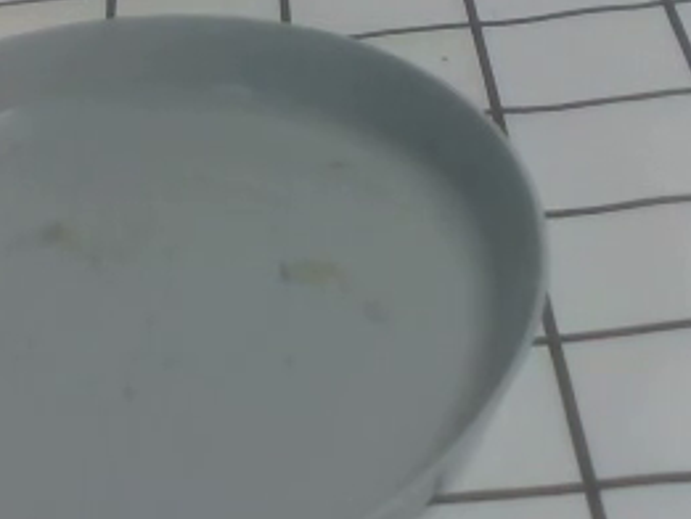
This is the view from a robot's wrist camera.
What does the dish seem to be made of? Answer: It seems to be made of glazed ceramic, though it could be plastic.
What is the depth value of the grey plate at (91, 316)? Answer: Approximately 36.5cm.
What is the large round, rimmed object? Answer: A plate or shallow bowl
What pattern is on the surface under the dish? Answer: A grid of dark lines on white
